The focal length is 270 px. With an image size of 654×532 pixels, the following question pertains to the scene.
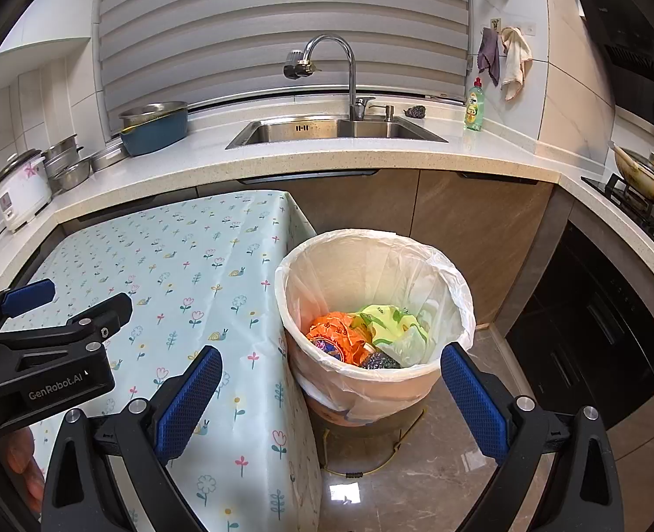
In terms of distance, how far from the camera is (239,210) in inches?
18.23

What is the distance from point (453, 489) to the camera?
59.2 cm

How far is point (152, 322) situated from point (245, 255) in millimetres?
151

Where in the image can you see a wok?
(645, 175)

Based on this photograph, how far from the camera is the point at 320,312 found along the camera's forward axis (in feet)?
1.50

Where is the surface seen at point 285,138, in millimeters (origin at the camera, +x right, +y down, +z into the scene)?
(-157, -475, 922)

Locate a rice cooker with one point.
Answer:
(20, 188)

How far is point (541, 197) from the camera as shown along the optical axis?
2.064 ft

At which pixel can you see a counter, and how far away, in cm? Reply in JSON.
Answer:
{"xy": [330, 153], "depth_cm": 51.4}

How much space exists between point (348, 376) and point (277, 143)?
535mm

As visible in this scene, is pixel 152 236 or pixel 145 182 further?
pixel 145 182

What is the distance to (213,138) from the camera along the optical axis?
718 mm

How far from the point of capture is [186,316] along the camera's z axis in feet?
0.89

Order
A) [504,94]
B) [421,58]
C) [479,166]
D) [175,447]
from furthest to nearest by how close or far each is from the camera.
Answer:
[421,58] > [504,94] > [479,166] > [175,447]

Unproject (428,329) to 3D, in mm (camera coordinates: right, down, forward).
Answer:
(157, 97, 392)

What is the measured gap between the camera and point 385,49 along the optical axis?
82.5 centimetres

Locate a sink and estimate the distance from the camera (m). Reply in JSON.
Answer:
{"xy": [330, 129], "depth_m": 0.921}

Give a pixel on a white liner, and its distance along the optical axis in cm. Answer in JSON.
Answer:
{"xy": [418, 263], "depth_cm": 40.1}

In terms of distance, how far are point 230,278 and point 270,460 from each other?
218 mm

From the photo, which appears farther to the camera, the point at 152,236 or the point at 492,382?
the point at 152,236

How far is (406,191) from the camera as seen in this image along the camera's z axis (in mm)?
600

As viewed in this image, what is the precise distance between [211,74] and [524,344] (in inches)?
64.59
